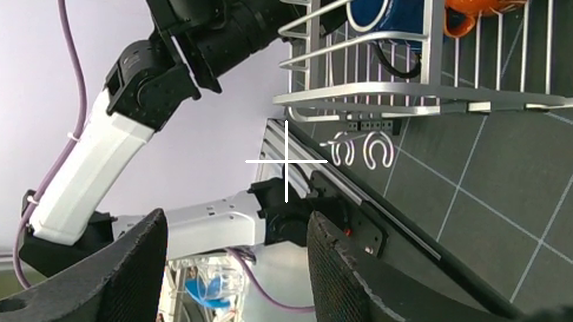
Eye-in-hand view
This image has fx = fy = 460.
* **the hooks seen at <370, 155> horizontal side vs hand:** right
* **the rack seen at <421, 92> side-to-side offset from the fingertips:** right 105 mm
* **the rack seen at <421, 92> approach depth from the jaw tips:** 121 mm
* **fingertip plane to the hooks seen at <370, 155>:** 269 mm
